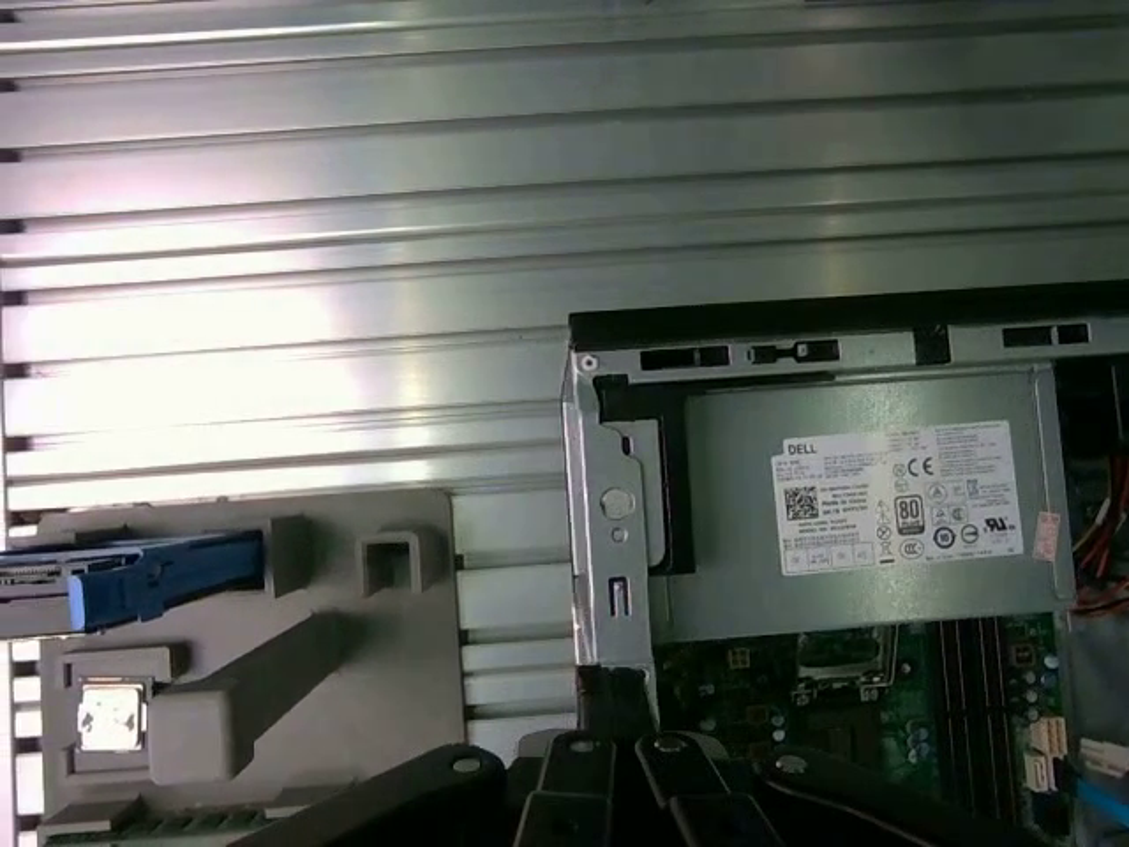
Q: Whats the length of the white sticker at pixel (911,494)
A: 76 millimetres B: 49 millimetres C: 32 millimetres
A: A: 76 millimetres
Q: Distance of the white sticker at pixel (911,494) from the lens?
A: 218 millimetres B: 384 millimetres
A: A: 218 millimetres
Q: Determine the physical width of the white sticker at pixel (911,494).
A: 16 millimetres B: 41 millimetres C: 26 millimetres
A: B: 41 millimetres
